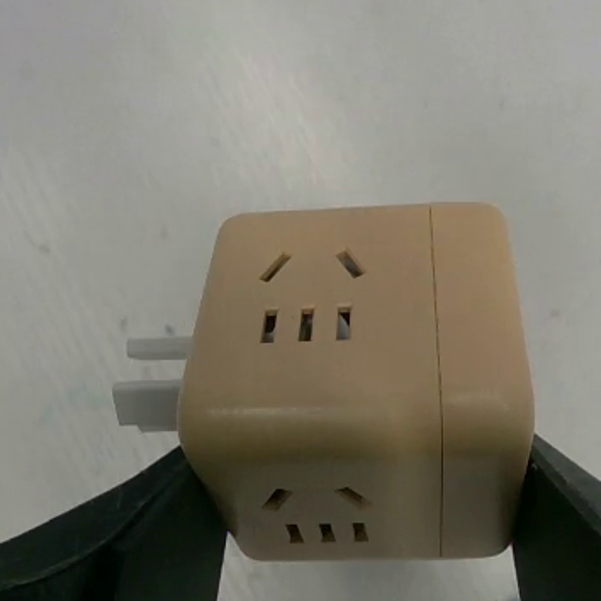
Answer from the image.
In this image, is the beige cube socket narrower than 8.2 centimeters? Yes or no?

yes

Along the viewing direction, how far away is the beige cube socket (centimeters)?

9.9 centimeters

